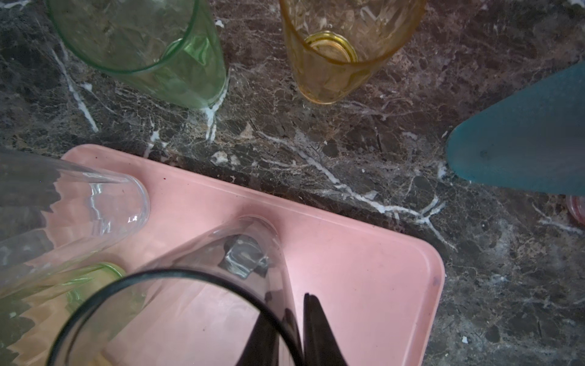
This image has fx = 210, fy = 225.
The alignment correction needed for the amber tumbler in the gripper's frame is 5.7 centimetres right and 12.1 centimetres up.
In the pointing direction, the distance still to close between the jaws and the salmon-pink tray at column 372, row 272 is 8.9 centimetres.
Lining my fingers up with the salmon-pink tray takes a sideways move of 8.6 centimetres right.
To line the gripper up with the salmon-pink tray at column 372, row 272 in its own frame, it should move 8.6 centimetres right and 7.7 centimetres down.
